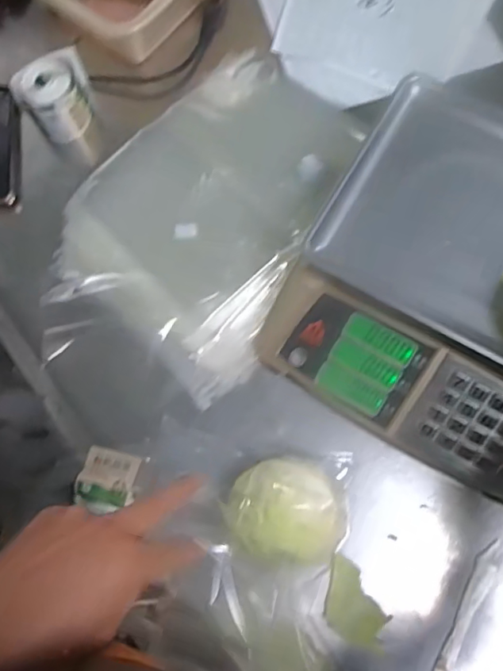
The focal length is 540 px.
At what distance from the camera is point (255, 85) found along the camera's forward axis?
710mm

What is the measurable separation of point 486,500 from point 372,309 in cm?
23.1

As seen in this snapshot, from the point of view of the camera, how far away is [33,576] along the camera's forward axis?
0.894 feet

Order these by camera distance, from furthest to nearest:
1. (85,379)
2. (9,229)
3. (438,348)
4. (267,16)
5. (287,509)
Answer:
1. (267,16)
2. (9,229)
3. (85,379)
4. (438,348)
5. (287,509)

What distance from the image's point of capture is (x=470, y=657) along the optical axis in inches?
20.44

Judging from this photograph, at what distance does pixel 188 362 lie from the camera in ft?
1.960

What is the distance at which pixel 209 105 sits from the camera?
693 millimetres

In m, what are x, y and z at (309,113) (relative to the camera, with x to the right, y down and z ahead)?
(0.075, -0.291, 0.701)

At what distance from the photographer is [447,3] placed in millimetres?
736

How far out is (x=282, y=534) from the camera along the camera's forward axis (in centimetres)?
47.1

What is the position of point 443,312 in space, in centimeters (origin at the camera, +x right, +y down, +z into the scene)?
(18.7, -2.3, 52.1)

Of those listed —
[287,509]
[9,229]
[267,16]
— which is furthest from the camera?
[267,16]

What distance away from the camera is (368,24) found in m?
0.741

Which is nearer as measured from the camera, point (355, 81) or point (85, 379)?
point (85, 379)

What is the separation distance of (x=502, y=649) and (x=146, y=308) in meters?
0.514

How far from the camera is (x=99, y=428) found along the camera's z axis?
582 millimetres

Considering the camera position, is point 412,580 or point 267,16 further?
point 267,16

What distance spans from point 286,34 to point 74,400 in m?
0.561

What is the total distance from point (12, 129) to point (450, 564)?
0.759 metres

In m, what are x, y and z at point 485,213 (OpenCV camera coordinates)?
(0.222, -0.116, 0.508)

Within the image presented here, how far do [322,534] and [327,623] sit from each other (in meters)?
0.121

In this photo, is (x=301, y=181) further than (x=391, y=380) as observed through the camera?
Yes

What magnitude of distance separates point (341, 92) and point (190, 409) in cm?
46.2
